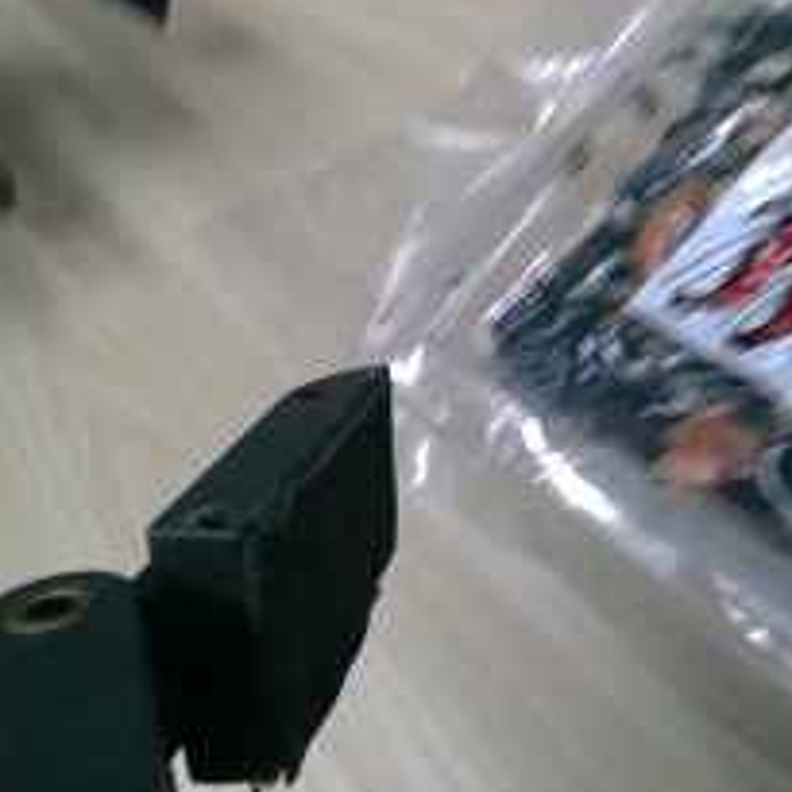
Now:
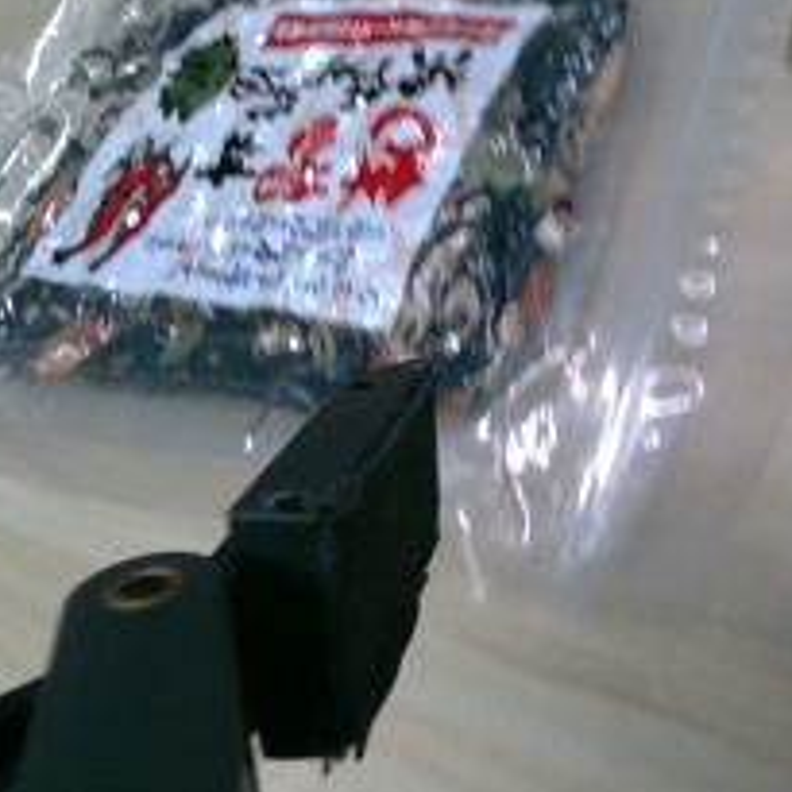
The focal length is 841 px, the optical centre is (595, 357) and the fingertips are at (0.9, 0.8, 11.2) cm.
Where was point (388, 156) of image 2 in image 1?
out of view
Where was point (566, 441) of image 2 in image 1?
out of view
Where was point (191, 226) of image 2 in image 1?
out of view
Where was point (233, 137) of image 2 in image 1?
out of view
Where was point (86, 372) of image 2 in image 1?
[741, 510]
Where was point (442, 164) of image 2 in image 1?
out of view
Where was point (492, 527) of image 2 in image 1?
out of view
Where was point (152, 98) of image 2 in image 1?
out of view
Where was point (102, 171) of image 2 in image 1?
[747, 204]
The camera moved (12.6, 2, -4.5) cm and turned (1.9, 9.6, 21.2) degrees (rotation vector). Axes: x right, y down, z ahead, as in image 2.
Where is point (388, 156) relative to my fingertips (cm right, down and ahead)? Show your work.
In image 1: out of view, so can't triangulate
Depth ≈ 19.2 cm
Right of the camera = (x - centre x) * depth / focal length = (388 - 595) * 19.2 / 841 = -4.7 cm
Down from the camera = (y - centre y) * depth / focal length = (156 - 357) * 19.2 / 841 = -4.6 cm
Offset = (right, down, depth) - fingertips = (-4.7, -4.6, 19.2) - (0.9, 0.8, 11.2) = (-5.6, -5.4, 8.0) cm
Between the fingers? no
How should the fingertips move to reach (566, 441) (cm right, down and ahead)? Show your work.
In image 1: out of view, so can't triangulate
Depth ≈ 16.0 cm
Right of the camera = (x - centre x) * depth / focal length = (566 - 595) * 16.0 / 841 = -0.6 cm
Down from the camera = (y - centre y) * depth / focal length = (441 - 357) * 16.0 / 841 = 1.6 cm
Offset = (right, down, depth) - fingertips = (-0.6, 1.6, 16.0) - (0.9, 0.8, 11.2) = (-1.5, 0.8, 4.8) cm
Between the fingers? no
